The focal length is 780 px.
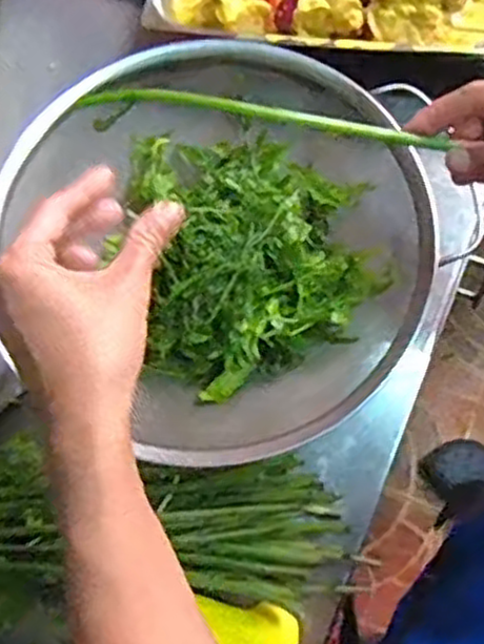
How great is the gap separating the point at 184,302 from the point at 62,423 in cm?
16.0

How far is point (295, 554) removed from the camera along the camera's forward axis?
1.489 feet

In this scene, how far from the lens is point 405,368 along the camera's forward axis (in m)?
0.51

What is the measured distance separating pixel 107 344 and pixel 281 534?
17.7cm

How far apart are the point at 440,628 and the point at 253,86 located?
357mm

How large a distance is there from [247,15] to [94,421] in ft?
1.11

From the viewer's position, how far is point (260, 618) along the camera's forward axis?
0.46 meters

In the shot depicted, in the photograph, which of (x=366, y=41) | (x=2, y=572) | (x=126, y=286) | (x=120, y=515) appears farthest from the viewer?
(x=366, y=41)

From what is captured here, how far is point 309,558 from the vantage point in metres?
0.45

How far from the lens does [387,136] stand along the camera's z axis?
369mm

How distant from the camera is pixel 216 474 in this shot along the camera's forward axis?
1.469 feet

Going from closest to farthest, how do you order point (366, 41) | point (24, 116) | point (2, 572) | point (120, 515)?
1. point (120, 515)
2. point (2, 572)
3. point (366, 41)
4. point (24, 116)

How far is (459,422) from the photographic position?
1281 mm

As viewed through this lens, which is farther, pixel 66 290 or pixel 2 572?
pixel 2 572

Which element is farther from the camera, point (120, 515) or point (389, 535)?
point (389, 535)

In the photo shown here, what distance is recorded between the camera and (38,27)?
24.37 inches

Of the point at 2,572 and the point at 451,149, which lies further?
the point at 2,572

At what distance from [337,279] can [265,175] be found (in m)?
0.09

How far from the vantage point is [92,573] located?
1.054 feet

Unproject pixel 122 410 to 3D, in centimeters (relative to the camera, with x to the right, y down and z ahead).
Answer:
(-5.0, 3.6, 33.6)

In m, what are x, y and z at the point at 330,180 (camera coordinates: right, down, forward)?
(0.060, -0.097, 0.518)

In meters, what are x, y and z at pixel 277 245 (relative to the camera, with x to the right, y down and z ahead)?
(0.022, -0.049, 0.485)

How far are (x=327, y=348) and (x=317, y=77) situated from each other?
0.586 feet
